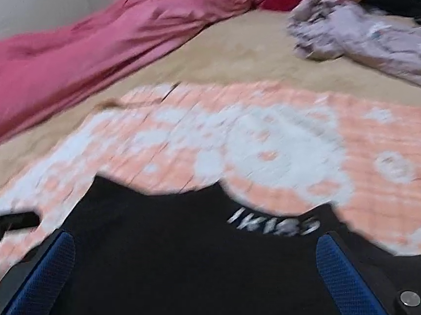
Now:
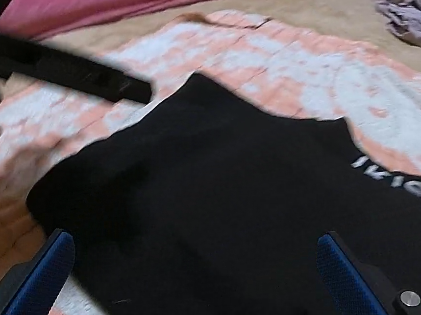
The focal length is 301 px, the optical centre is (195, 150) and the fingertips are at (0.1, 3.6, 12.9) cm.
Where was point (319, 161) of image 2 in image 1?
[202, 226]
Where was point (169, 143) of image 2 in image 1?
[81, 238]
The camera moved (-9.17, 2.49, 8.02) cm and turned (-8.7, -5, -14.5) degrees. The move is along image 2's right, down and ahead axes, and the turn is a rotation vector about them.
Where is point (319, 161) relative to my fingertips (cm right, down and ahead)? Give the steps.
Same point in image 1: (202, 226)
Lens distortion: too large to triangulate
Estimated depth: about 24.1 cm
Right of the camera: about 10.6 cm
Down from the camera: about 0.9 cm
Offset = (right, down, depth) - fingertips = (10.6, 0.9, 24.1) - (0.1, 3.6, 12.9) = (10.5, -2.7, 11.2) cm
Is that point where the fingertips would close? no
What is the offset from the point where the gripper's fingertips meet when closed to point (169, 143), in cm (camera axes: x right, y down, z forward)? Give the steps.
Same point in image 1: (81, 238)
Lens distortion: too large to triangulate
Estimated depth: about 24.7 cm
Right of the camera = (x - centre x) * depth / focal length = (169 - 195) * 24.7 / 301 = -2.1 cm
Down from the camera = (y - centre y) * depth / focal length = (143 - 150) * 24.7 / 301 = -0.6 cm
Offset = (right, down, depth) - fingertips = (-2.1, -0.6, 24.7) - (0.1, 3.6, 12.9) = (-2.2, -4.2, 11.8) cm
Is that point where the fingertips would close? no
